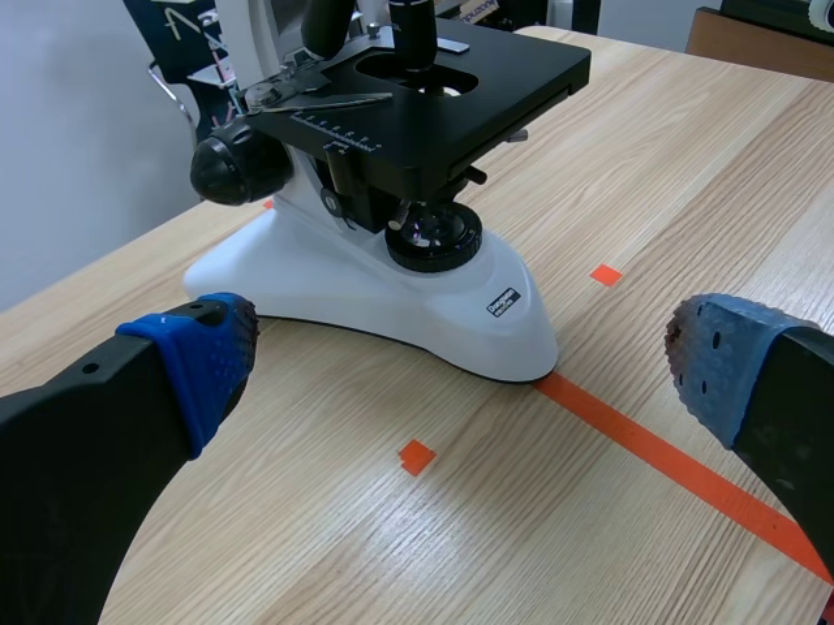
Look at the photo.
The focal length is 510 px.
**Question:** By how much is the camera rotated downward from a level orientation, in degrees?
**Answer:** 46°

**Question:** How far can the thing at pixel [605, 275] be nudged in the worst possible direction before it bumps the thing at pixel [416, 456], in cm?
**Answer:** 19.7 cm

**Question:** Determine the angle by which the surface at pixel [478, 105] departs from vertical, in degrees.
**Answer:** 88°

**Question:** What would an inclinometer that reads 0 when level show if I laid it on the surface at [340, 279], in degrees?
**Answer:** 33°

